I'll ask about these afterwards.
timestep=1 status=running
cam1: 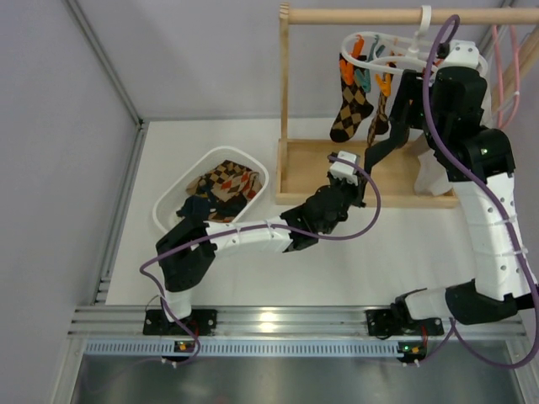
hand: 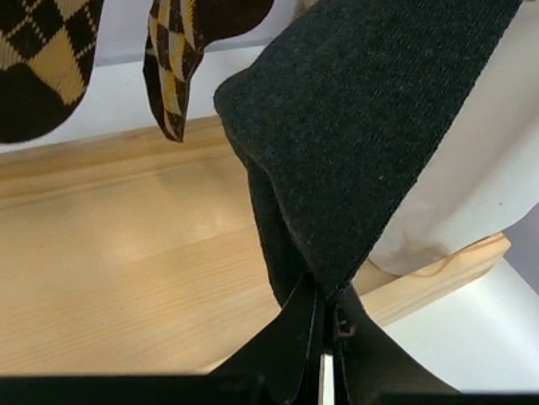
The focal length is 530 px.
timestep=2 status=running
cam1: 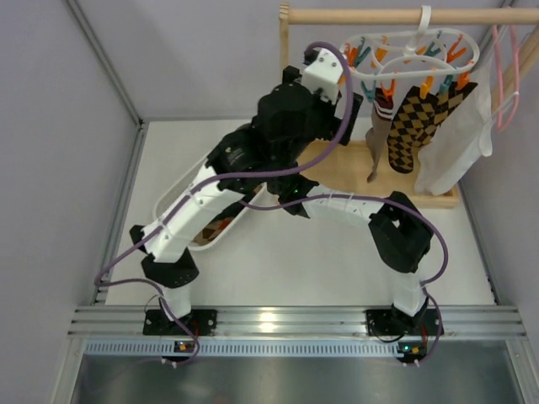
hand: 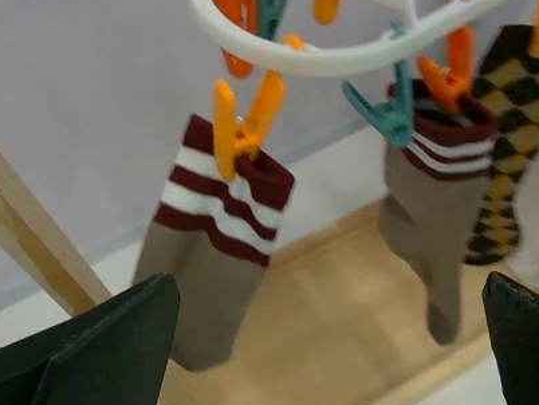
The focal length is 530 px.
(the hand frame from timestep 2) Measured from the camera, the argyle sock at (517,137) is 37 cm away.
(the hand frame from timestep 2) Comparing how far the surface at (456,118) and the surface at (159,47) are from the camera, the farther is the surface at (159,47).
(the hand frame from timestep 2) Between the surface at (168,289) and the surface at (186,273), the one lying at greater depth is the surface at (186,273).
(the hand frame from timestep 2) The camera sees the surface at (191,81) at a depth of 66 cm.
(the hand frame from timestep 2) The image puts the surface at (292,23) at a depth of 67 cm.
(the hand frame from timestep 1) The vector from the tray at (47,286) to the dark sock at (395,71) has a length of 36 cm.
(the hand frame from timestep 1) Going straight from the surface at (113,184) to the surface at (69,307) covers 13 cm.
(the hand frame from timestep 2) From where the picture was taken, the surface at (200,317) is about 32 cm away.
